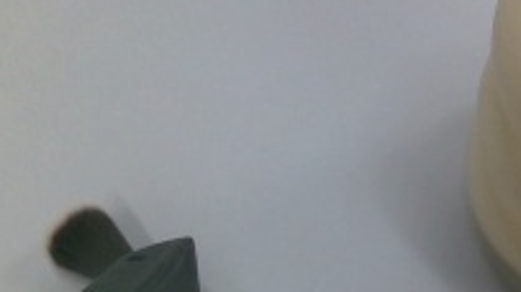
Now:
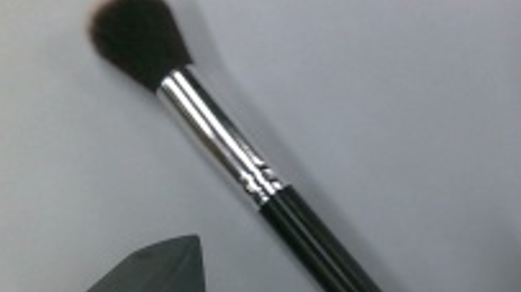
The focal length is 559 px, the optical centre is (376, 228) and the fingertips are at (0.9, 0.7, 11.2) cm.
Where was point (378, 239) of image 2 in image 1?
out of view
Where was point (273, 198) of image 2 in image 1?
out of view
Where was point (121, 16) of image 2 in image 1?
[73, 232]
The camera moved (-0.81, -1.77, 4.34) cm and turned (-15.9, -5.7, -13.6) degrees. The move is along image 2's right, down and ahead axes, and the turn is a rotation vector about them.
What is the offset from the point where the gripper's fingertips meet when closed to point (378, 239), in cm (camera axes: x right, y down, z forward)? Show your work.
In image 1: out of view, so can't triangulate
Depth by eye ≈ 15.8 cm
Right of the camera = (x - centre x) · depth / focal length = (378 - 376) · 15.8 / 559 = 0.1 cm
Down from the camera = (y - centre y) · depth / focal length = (239 - 228) · 15.8 / 559 = 0.3 cm
From the fingertips = (right, down, depth) - fingertips = (0.1, 0.3, 15.8) - (0.9, 0.7, 11.2) = (-0.8, -0.4, 4.6) cm
Between the fingers? no
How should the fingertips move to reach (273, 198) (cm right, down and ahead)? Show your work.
In image 1: out of view, so can't triangulate
Depth by eye ≈ 15.1 cm
Right of the camera = (x - centre x) · depth / focal length = (273 - 376) · 15.1 / 559 = -2.8 cm
Down from the camera = (y - centre y) · depth / focal length = (198 - 228) · 15.1 / 559 = -0.8 cm
From the fingertips = (right, down, depth) - fingertips = (-2.8, -0.8, 15.1) - (0.9, 0.7, 11.2) = (-3.7, -1.5, 3.9) cm
Between the fingers? no
